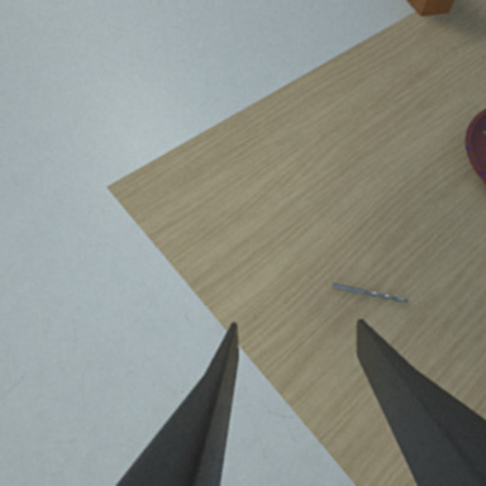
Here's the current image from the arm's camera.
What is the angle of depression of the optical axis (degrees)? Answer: 58
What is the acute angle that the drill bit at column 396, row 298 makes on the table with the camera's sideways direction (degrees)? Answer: 16
